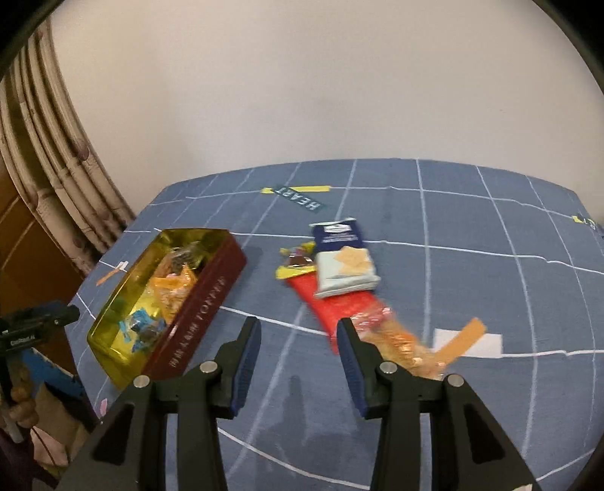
- State how much farther from the camera the surface at (221, 204) is than the yellow-edged packet located at (296, 261).
- 20.8cm
- State how much farther from the camera the blue-white cracker pack located at (344, 261) is than the surface at (240, 355).
- 14.5cm
- State how much farther from the camera the surface at (140, 192) is than the surface at (457, 198).
- 54.7cm
